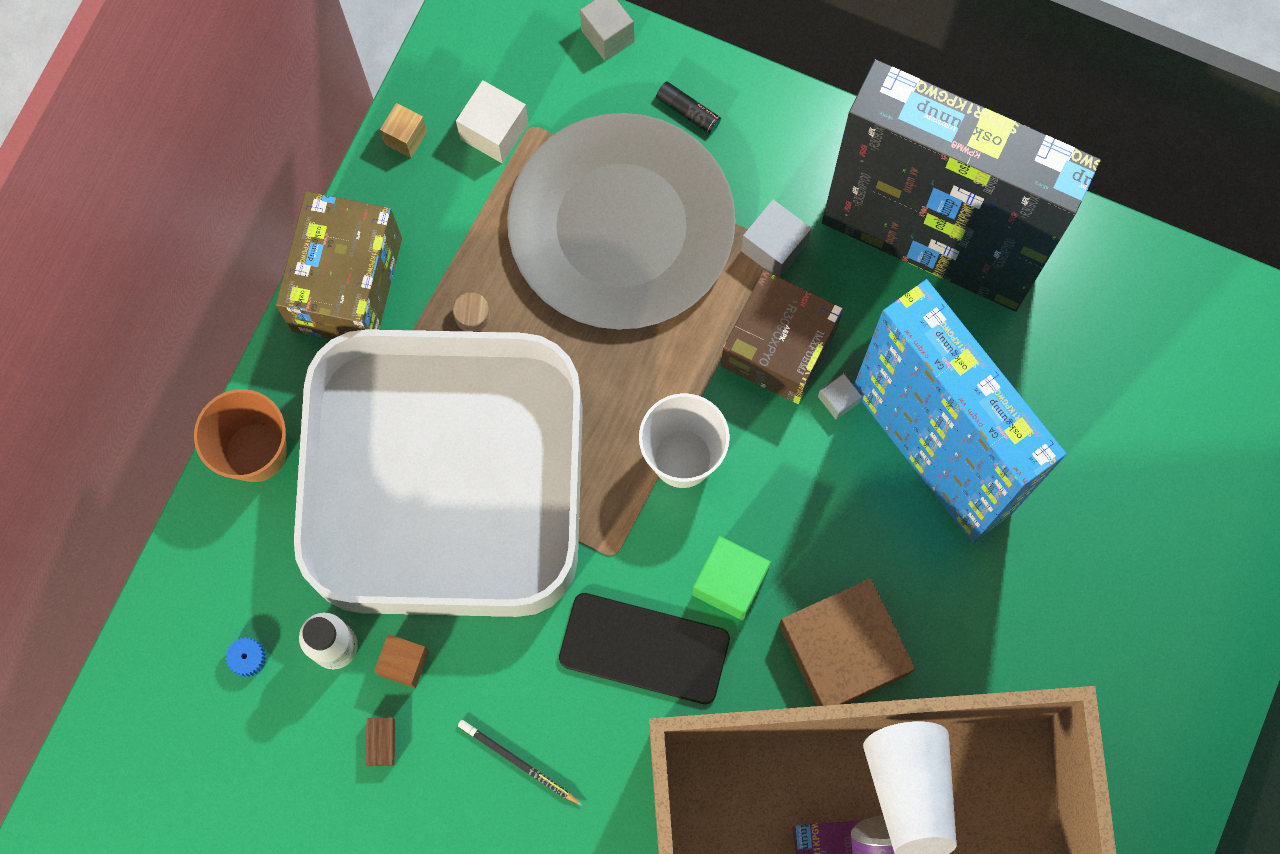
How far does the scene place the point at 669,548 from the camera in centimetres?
198.7

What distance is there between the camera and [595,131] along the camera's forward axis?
6.797 feet

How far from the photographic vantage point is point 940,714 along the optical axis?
5.956ft

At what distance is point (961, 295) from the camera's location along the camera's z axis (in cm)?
204.7

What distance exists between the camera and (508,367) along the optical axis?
6.648 ft

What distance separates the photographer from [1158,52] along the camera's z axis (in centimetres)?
196.9

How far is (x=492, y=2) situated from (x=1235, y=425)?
2.921 ft

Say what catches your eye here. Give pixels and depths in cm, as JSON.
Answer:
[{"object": "cube", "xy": [492, 121], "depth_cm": 204.0}, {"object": "box", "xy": [781, 336], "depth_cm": 196.2}]

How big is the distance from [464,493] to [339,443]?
0.137 meters

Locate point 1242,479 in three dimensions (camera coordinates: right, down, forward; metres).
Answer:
(0.605, 0.053, 2.000)

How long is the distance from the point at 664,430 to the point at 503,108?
1.222ft

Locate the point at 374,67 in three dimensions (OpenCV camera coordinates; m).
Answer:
(-0.393, -0.532, 2.948)

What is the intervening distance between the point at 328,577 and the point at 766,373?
18.86 inches

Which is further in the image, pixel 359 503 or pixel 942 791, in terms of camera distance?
pixel 359 503

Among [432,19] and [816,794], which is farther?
[432,19]

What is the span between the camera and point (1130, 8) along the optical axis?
296.2 centimetres

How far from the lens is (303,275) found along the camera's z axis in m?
1.958
